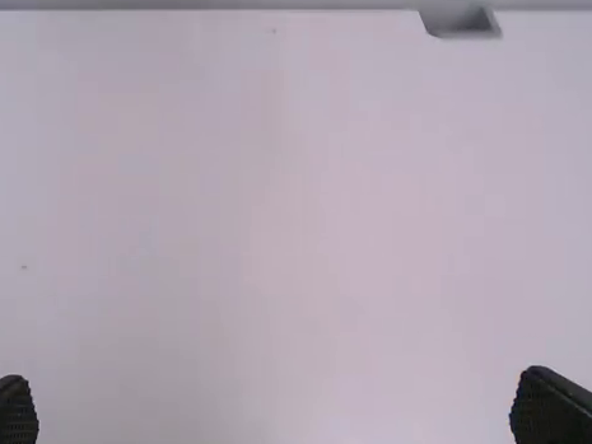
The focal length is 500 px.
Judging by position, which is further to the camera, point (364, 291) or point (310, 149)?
point (310, 149)

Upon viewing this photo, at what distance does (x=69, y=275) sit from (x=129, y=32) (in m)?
0.184

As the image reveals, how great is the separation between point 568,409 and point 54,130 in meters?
0.302

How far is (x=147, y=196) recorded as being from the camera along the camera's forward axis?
290 mm

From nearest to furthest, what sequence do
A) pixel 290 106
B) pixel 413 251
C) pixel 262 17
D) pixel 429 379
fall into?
pixel 429 379 → pixel 413 251 → pixel 290 106 → pixel 262 17

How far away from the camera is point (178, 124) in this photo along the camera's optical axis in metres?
0.317

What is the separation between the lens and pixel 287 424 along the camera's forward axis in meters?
0.250

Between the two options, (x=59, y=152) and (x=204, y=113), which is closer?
(x=59, y=152)

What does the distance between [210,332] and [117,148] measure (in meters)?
0.128

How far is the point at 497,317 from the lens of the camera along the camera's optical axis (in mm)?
300

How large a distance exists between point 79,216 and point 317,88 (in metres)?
0.184

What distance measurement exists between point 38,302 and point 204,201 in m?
0.105

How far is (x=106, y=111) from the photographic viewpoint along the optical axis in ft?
1.021

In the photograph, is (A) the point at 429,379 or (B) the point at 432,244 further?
(B) the point at 432,244

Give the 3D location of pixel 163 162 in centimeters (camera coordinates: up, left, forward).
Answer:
(3.7, 8.2, 30.3)

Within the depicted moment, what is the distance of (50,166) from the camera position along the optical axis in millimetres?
286

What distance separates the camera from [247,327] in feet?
0.877

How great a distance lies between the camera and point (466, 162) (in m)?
0.350

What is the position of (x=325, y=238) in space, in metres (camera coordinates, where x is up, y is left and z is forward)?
(-0.010, -0.017, 0.301)

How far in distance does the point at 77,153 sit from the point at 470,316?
254 millimetres

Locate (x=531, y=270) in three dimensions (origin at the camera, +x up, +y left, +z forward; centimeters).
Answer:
(-3.1, -14.9, 32.1)

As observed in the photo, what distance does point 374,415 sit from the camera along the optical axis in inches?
10.25

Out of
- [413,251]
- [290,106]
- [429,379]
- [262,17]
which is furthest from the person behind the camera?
[262,17]
